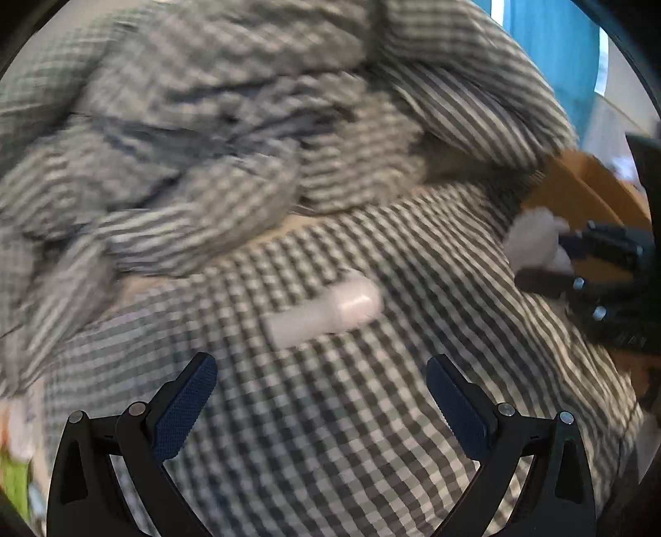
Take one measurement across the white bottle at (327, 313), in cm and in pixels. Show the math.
Actual size ≈ 10.0 cm
Endpoints: (272, 342), (378, 287)
Size in pixels = √((378 − 272)² + (342 − 287)²) = 119 px
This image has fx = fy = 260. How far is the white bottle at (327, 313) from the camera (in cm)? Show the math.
Depth = focal length × actual size / size in pixels = 260 × 10.0 / 119 = 21.8 cm
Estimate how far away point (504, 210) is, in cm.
30.7
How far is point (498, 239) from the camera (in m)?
0.295
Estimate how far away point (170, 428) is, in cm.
6.4
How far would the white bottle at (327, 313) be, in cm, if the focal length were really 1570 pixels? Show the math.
Depth = focal length × actual size / size in pixels = 1570 × 10.0 / 119 = 131.9 cm
